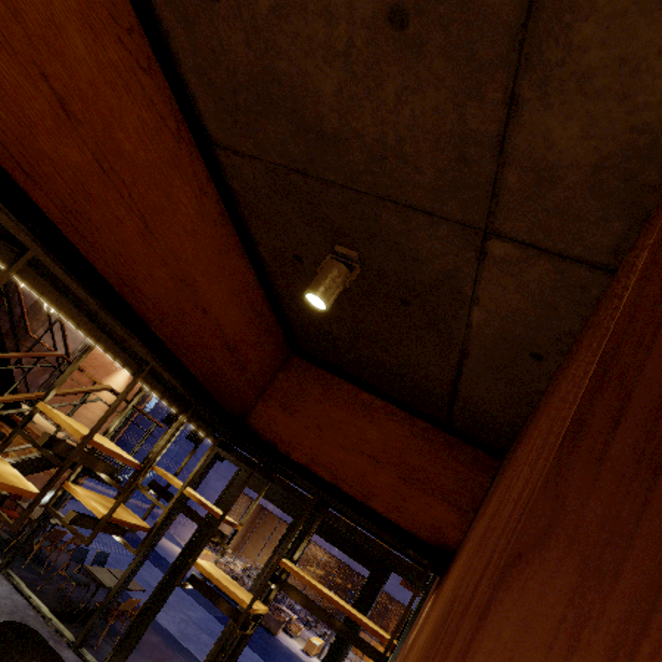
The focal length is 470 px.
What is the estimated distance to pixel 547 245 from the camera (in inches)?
72.5

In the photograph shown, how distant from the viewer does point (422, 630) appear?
248cm

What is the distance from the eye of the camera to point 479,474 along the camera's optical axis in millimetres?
3708

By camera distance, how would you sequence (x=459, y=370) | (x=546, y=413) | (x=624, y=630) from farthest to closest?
(x=459, y=370), (x=546, y=413), (x=624, y=630)

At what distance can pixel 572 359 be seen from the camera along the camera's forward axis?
1693 mm

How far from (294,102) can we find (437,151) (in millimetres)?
634

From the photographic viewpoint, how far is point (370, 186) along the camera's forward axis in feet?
6.94

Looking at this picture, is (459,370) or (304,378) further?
(304,378)

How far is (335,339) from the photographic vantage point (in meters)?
3.77

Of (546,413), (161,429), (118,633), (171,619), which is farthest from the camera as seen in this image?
(161,429)

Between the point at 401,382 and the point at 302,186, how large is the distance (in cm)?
187

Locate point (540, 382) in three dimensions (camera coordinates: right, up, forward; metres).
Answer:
(1.13, -0.29, 2.62)

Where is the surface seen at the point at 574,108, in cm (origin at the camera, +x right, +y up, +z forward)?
(68, 62, 140)

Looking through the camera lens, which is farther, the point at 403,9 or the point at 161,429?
the point at 161,429

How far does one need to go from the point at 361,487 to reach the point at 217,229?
229cm

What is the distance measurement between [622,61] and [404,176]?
830 millimetres

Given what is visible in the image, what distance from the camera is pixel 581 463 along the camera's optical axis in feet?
2.88

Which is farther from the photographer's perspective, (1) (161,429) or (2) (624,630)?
(1) (161,429)

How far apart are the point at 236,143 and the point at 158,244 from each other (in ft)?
2.22

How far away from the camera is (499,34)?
135cm

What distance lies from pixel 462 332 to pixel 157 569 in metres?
16.5

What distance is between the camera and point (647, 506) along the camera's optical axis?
2.72 feet

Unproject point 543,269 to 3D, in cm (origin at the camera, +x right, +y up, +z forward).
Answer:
(84, 24, 195)
